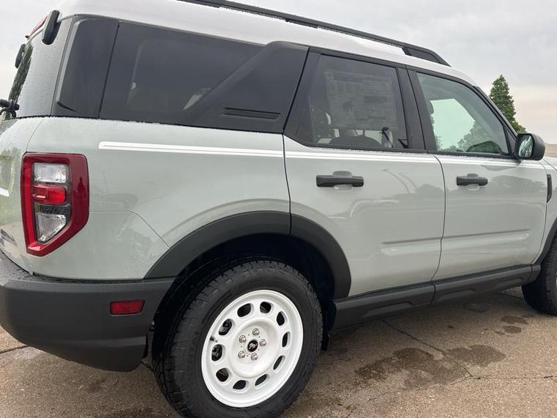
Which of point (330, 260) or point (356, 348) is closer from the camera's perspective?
point (330, 260)

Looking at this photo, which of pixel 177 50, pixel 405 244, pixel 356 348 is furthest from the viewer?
pixel 356 348

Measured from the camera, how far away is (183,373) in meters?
2.13

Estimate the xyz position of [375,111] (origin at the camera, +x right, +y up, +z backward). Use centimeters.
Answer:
(58, 58, -291)

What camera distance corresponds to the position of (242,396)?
93.8 inches

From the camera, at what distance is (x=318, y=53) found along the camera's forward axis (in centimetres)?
268

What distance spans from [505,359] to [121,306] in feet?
8.41

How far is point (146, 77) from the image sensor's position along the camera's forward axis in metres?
2.13

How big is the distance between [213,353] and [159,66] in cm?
134

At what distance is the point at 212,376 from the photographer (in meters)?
2.28

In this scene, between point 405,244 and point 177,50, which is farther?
point 405,244

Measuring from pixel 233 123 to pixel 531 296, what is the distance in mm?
3218

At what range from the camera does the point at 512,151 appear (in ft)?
11.9

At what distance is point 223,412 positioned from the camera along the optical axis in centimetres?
226

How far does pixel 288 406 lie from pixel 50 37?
2.08 m

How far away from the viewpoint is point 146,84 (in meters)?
2.13

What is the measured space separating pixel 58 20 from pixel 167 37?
1.57 ft

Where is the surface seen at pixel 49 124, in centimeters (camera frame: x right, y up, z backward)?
(-91, 33, -198)

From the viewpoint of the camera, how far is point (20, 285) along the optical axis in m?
2.00

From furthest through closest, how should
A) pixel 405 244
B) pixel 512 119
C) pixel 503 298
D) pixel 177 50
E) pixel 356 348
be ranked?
pixel 512 119 > pixel 503 298 > pixel 356 348 > pixel 405 244 > pixel 177 50

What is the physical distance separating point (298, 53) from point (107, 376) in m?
2.19

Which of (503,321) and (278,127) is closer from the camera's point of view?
(278,127)

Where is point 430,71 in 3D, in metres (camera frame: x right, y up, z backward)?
(1.01, 0.92, -3.25)
